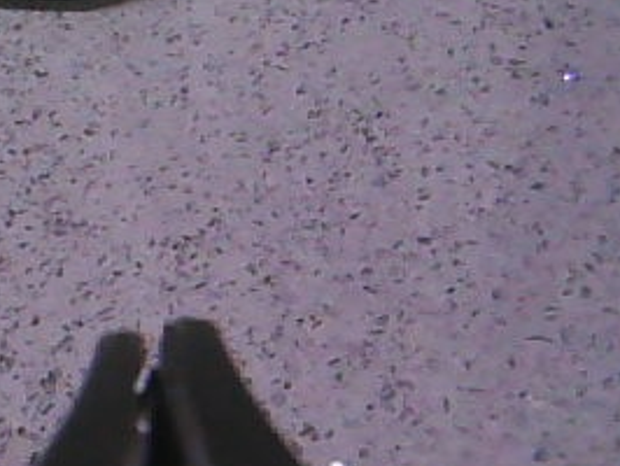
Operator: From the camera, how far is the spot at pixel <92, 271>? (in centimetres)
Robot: ~26.4 centimetres
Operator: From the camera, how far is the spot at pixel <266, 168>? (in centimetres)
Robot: ~28.0 centimetres
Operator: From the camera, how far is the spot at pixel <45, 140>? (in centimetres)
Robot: ~28.5 centimetres
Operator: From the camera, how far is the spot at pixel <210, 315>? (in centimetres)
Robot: ~25.8 centimetres
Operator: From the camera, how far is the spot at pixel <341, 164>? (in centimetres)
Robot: ~28.1 centimetres
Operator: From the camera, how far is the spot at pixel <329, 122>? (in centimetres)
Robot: ~28.8 centimetres
